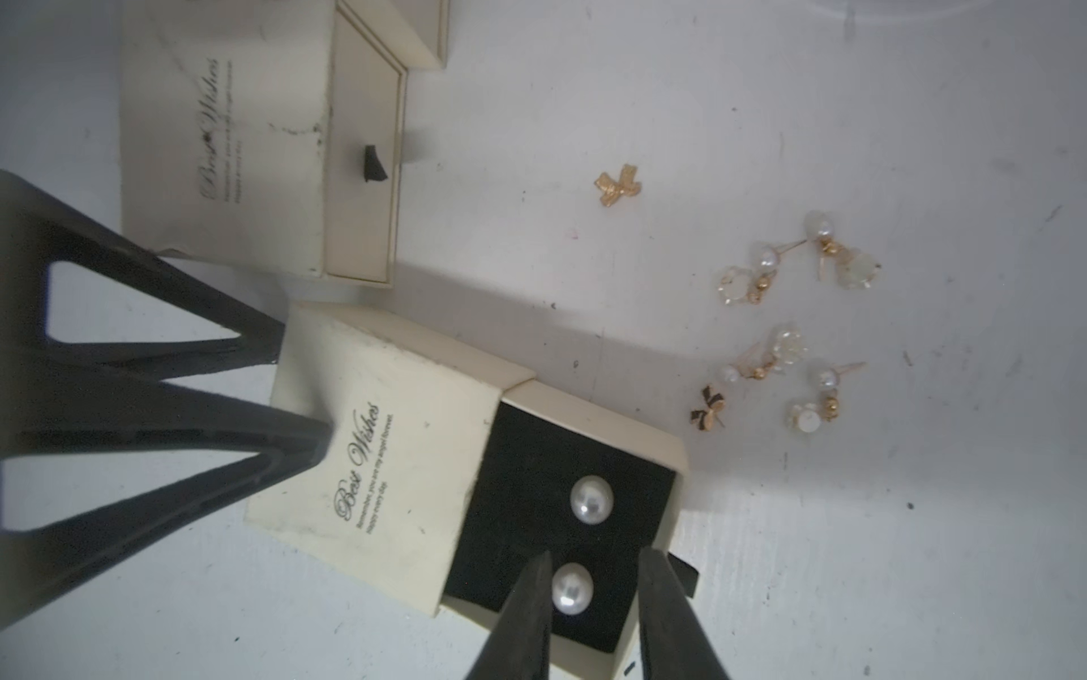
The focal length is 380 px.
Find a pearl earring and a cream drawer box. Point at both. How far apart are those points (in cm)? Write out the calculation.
Pearl earring: pixel (858, 267), depth: about 13.2 cm
Cream drawer box: pixel (262, 90), depth: about 12.3 cm
Gap across the image: about 20.7 cm
Depth gap = 13.2 - 12.3 = 0.9 cm
Total distance = sqrt(gap across the image^2 + depth gap^2) = sqrt(20.7^2 + 0.9^2) = 20.7 cm
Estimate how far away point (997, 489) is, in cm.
13.0
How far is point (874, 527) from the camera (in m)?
0.14
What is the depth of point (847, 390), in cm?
13.5
